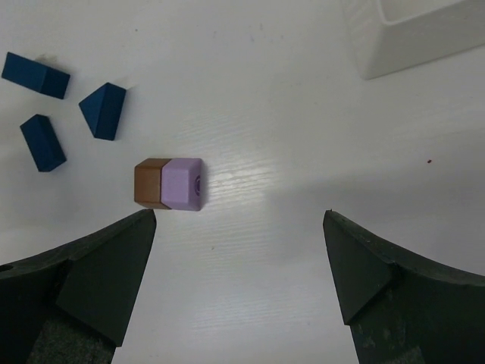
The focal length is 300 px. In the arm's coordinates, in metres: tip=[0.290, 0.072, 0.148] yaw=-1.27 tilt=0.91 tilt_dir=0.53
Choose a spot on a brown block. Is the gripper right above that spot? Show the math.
Brown block: pixel (148, 170)
Where the gripper would land: (283, 201)
Gap right in the image ≈ -0.124 m
Gap up in the image ≈ 0.028 m
Image right, in the arm's axes = (cos(yaw), sin(yaw)) = (cos(-1.27), sin(-1.27)) = (0.296, -0.955)
Image up, in the arm's axes = (-sin(yaw), cos(yaw)) = (0.955, 0.296)
Move = gap right · image right + gap up · image up = -0.124 · (0.296, -0.955) + 0.028 · (0.955, 0.296) = (-0.010, 0.127) m
New position = tip + move = (0.290, 0.072) + (-0.010, 0.127) = (0.280, 0.199) m
Length of the move = √((-0.010)² + 0.127²) = 0.127 m
Lined up (within 0.02 m)? 0.127 ≥ 0.02, so no
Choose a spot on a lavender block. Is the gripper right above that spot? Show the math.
Lavender block: pixel (180, 174)
Where the gripper would land: (283, 201)
Gap right in the image ≈ -0.091 m
Gap up in the image ≈ 0.024 m
Image right, in the arm's axes = (cos(yaw), sin(yaw)) = (cos(-1.27), sin(-1.27)) = (0.296, -0.955)
Image up, in the arm's axes = (-sin(yaw), cos(yaw)) = (0.955, 0.296)
Move = gap right · image right + gap up · image up = -0.091 · (0.296, -0.955) + 0.024 · (0.955, 0.296) = (-0.004, 0.094) m
New position = tip + move = (0.290, 0.072) + (-0.004, 0.094) = (0.286, 0.166) m
Length of the move = √((-0.004)² + 0.094²) = 0.094 m
Lined up (within 0.02 m)? 0.094 ≥ 0.02, so no
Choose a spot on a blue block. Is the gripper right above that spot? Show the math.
Blue block: pixel (46, 151)
Where the gripper would land: (283, 201)
Gap right in the image ≈ -0.260 m
Gap up in the image ≈ 0.049 m
Image right, in the arm's axes = (cos(yaw), sin(yaw)) = (cos(-1.27), sin(-1.27)) = (0.296, -0.955)
Image up, in the arm's axes = (-sin(yaw), cos(yaw)) = (0.955, 0.296)
Move = gap right · image right + gap up · image up = -0.260 · (0.296, -0.955) + 0.049 · (0.955, 0.296) = (-0.030, 0.263) m
New position = tip + move = (0.290, 0.072) + (-0.030, 0.263) = (0.260, 0.335) m
Length of the move = √((-0.030)² + 0.263²) = 0.265 m
Lined up (within 0.02 m)? 0.265 ≥ 0.02, so no
